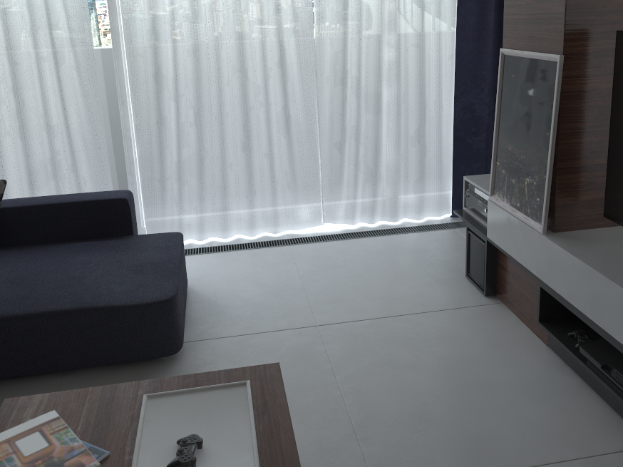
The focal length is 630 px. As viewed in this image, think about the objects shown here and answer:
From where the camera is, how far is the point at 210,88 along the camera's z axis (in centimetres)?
376

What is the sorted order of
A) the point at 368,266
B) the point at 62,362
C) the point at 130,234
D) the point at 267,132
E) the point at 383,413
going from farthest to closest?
the point at 267,132
the point at 368,266
the point at 130,234
the point at 62,362
the point at 383,413

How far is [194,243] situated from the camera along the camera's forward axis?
13.2 feet

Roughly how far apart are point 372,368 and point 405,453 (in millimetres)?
504

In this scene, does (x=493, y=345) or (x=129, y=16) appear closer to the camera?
(x=493, y=345)

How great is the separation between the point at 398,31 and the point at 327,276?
5.19 ft

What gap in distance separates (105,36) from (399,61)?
5.89 feet

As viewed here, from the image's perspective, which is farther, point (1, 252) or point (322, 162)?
point (322, 162)

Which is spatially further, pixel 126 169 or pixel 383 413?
pixel 126 169

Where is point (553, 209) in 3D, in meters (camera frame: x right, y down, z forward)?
(0.96, -0.10, 2.48)

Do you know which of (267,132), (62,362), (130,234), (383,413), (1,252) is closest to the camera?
(383,413)

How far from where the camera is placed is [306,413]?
2.34 meters

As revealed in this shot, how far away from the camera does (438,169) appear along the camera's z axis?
13.6 feet

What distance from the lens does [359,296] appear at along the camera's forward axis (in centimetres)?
320

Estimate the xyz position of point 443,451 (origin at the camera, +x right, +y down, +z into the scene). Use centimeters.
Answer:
(43, 70, 212)

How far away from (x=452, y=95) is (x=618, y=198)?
1870 millimetres

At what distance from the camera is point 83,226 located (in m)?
3.29

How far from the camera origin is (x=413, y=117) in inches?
158

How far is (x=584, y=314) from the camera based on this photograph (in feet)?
7.42

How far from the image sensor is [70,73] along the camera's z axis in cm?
365

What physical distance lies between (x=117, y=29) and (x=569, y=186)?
8.80 feet

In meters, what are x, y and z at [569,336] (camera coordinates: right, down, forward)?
(1.01, 0.40, 2.49)

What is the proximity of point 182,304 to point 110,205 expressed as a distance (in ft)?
2.50
